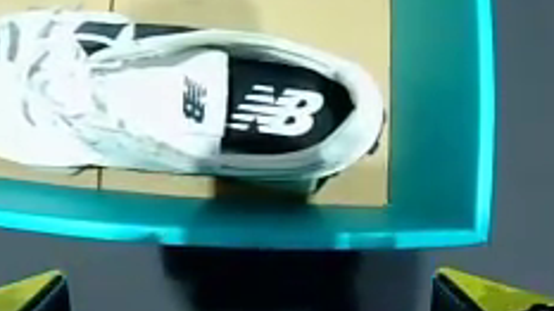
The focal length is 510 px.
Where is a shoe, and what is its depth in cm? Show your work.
Location: (170, 103)
Edge pixels: (149, 171), (163, 29)
Size in the image = sqrt((163 - 149)^2 + (171 - 29)^2) = 143 px
True size ≈ 7.8 cm
Distance from the camera = focal length * true size / size in the image = 510 * 7.8 / 143 = 27.8 cm
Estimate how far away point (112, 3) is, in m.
0.362
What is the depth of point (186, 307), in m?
0.348
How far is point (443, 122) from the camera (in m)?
0.278
